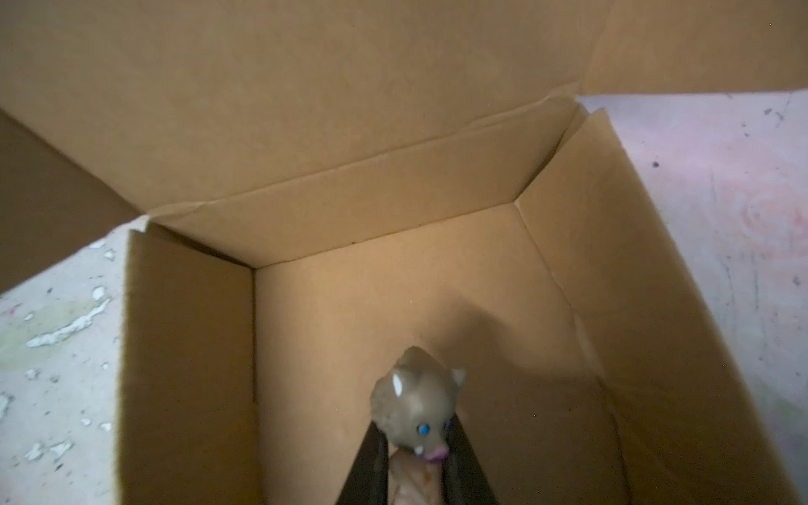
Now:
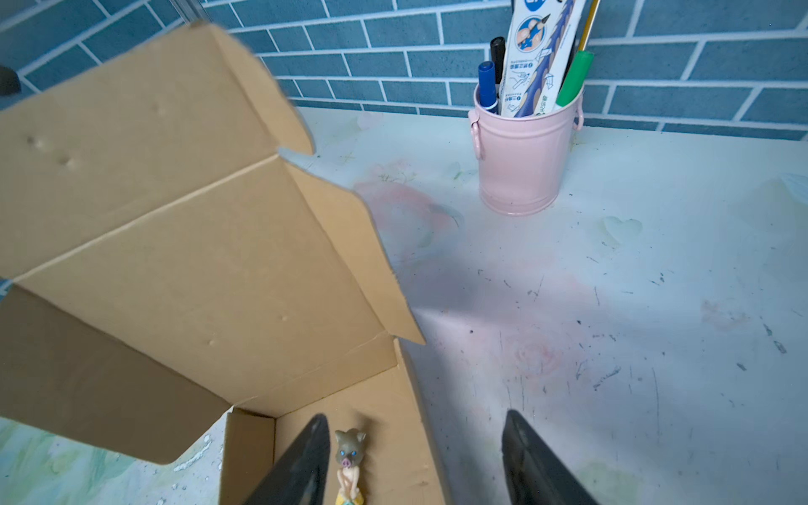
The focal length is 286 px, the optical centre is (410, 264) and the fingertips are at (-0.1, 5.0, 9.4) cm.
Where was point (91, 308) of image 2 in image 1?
out of view
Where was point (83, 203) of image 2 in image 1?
out of view
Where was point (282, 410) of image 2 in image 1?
[267, 254]
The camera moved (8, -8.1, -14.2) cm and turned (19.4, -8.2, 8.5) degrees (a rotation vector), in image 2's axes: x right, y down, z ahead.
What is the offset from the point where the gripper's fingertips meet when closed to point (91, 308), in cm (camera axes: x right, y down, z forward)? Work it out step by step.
Match in image 1: out of view, so can't triangulate
Estimated depth: about 15.9 cm
Right of the camera: about -17.9 cm
Down from the camera: about 2.2 cm
From the fingertips = (right, down, depth) - fingertips = (-17.9, 2.2, 15.9) - (-0.1, 5.0, 9.4) = (-17.8, -2.8, 6.5) cm
Between the fingers? no
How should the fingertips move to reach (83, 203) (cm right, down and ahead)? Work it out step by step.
Match in image 1: out of view, so can't triangulate
Estimated depth: about 13.1 cm
Right of the camera: about -15.1 cm
Down from the camera: about -2.6 cm
From the fingertips = (right, down, depth) - fingertips = (-15.1, -2.6, 13.1) - (-0.1, 5.0, 9.4) = (-15.0, -7.6, 3.7) cm
Between the fingers? no
